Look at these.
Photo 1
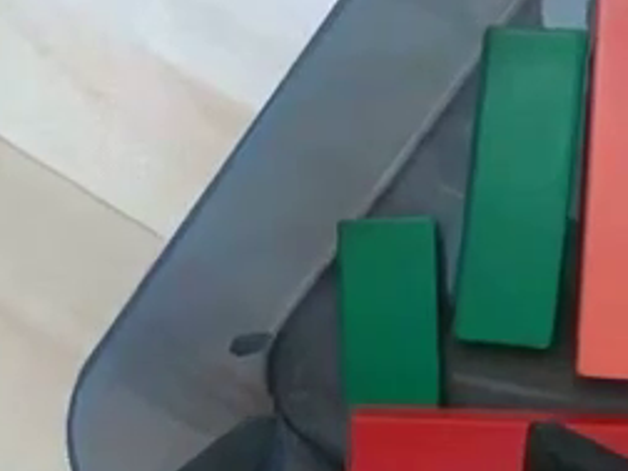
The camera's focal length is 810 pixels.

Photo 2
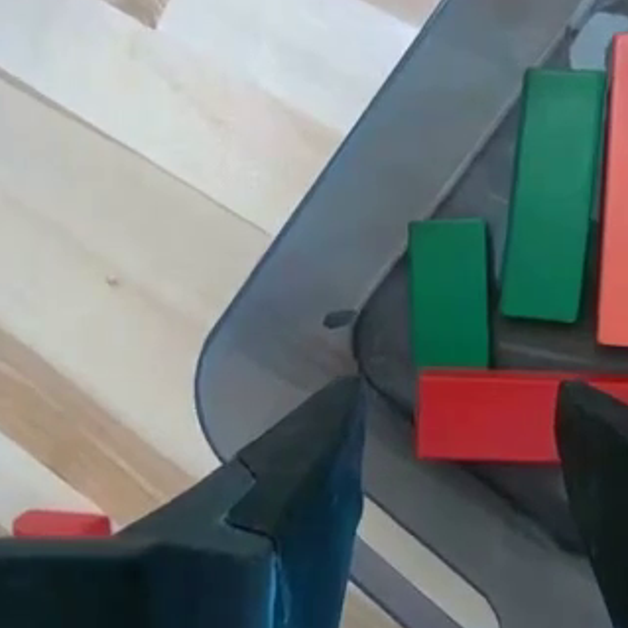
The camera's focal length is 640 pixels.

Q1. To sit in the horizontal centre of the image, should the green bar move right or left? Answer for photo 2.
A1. Left

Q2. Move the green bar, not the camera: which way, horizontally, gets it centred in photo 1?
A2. Left

